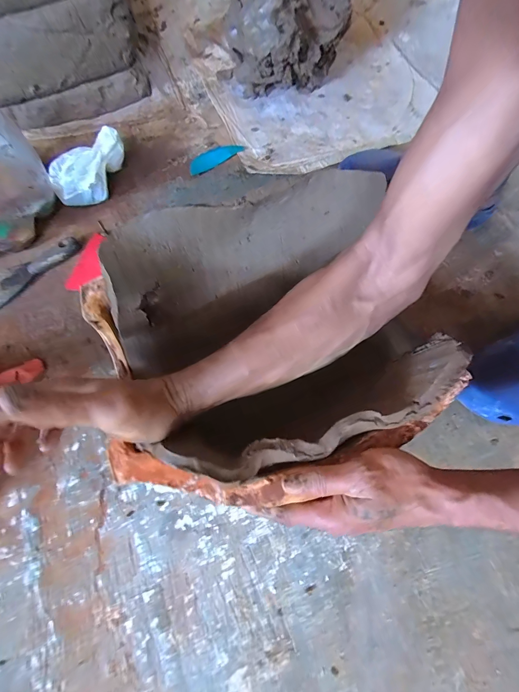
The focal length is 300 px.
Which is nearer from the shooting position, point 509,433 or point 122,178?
point 509,433

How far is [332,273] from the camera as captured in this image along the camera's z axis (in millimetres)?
275

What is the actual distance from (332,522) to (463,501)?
9.7 centimetres

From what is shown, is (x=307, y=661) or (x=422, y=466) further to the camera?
(x=307, y=661)

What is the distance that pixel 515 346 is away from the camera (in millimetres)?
380

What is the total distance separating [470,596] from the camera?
0.34 meters

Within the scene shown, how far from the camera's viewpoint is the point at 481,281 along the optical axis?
0.48 meters

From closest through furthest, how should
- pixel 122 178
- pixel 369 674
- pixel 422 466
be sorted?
pixel 422 466 < pixel 369 674 < pixel 122 178

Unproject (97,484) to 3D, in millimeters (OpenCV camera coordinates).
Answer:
(-207, 178, 382)

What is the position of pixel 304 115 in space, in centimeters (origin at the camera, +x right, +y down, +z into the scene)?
(9.3, -47.6, 61.5)

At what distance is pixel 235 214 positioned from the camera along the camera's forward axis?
0.995 feet

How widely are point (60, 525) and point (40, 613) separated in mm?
85

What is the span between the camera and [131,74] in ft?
1.99

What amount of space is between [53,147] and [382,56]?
0.74 metres

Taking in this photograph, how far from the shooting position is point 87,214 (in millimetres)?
539

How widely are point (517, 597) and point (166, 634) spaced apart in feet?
1.29

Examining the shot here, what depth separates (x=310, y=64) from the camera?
1.909ft

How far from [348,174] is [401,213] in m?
0.12

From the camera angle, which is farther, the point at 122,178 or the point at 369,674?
the point at 122,178

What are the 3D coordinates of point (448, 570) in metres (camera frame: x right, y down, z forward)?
(0.219, 0.260, 0.345)

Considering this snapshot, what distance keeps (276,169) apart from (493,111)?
0.44 metres

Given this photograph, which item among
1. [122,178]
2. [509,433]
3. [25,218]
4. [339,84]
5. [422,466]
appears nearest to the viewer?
[422,466]

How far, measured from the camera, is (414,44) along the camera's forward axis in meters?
0.69
